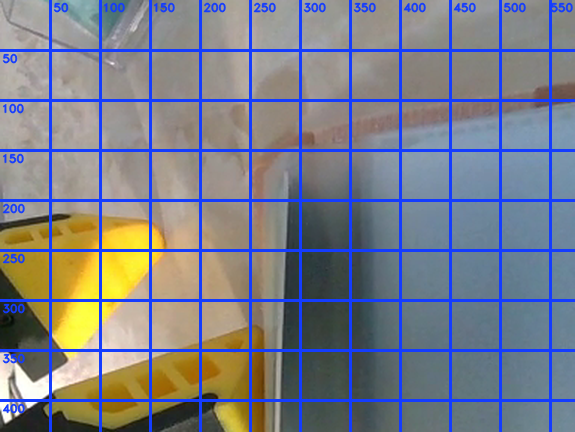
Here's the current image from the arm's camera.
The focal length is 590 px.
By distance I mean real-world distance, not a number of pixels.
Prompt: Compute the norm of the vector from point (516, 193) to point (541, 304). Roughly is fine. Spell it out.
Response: Two centimetres

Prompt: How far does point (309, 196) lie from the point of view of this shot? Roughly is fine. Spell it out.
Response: Fifteen centimetres

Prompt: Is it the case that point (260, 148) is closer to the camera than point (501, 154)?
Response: Nope

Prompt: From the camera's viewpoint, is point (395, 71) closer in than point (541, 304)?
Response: Nope

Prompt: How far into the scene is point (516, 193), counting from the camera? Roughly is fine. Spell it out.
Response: Ten centimetres

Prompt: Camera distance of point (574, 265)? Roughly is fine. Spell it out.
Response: Nine centimetres

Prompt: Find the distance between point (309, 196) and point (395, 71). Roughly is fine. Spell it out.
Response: Four centimetres

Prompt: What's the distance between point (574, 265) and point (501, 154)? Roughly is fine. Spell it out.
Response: Two centimetres

